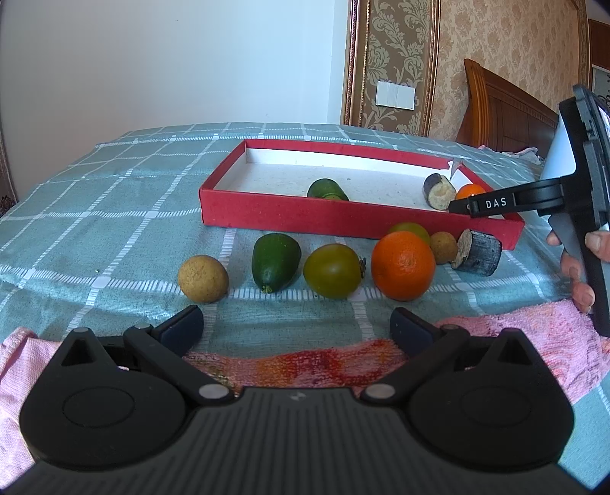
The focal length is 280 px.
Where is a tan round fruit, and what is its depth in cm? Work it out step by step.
Location: (203, 279)
Endpoints: (203, 254), (203, 303)
Span in pixels = 303 − 254 = 49 px
Actual span ≈ 2.9 cm
Distance = focal length × actual span ÷ span in pixels = 280 × 2.9 ÷ 49 = 16.6 cm
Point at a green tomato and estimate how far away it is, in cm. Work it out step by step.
Location: (333, 270)
Endpoints: (312, 251), (355, 290)
Span in pixels = √((355 − 312)² + (290 − 251)²) = 58 px
Actual span ≈ 3.5 cm
Distance = focal length × actual span ÷ span in pixels = 280 × 3.5 ÷ 58 = 16.9 cm
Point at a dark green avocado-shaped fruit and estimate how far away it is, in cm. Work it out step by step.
Location: (275, 261)
Endpoints: (272, 292), (279, 232)
Span in pixels = √((279 − 272)² + (292 − 232)²) = 60 px
Actual span ≈ 4.0 cm
Distance = focal length × actual span ÷ span in pixels = 280 × 4.0 ÷ 60 = 18.7 cm
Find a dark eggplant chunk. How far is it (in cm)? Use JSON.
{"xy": [479, 252], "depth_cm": 18.8}
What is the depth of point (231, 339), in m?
0.145
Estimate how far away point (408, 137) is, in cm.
65.4
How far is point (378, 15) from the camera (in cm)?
70.3
